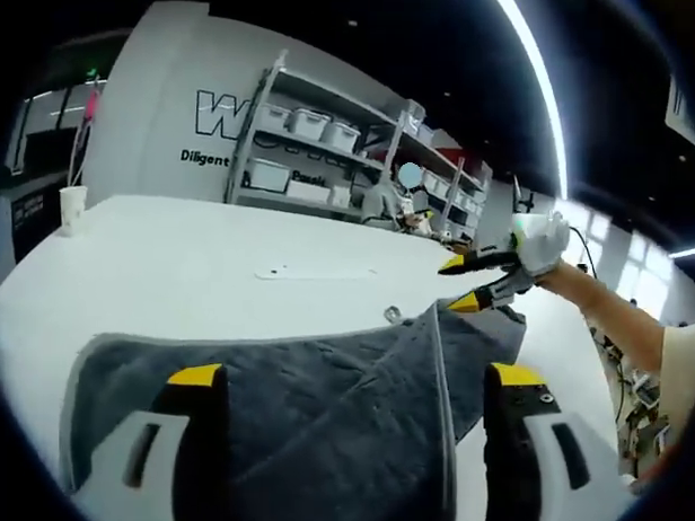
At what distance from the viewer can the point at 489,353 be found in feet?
0.894

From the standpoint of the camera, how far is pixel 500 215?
15.969 ft

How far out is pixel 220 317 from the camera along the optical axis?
0.216 metres

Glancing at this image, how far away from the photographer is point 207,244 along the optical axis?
39.2 cm

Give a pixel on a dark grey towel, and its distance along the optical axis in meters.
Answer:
(326, 422), 0.133 meters

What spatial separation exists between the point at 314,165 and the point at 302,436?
9.379 ft

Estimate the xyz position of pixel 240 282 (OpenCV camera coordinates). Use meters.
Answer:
(-0.145, 0.029, 0.301)

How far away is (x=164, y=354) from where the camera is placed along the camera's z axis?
13.5cm

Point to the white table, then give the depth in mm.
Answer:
(214, 241), 414 mm

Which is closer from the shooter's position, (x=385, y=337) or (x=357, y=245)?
(x=385, y=337)

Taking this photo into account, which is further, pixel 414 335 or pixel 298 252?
pixel 298 252

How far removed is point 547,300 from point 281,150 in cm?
267.8

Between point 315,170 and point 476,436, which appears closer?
point 476,436

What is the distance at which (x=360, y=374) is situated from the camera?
190mm

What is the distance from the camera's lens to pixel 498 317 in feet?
1.407

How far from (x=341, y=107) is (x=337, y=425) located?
2764 mm

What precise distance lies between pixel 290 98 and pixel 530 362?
2.808 meters

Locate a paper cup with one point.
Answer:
(72, 208)

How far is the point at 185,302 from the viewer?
0.214m

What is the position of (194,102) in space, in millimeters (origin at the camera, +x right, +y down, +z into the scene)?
(-1490, -1533, 1560)
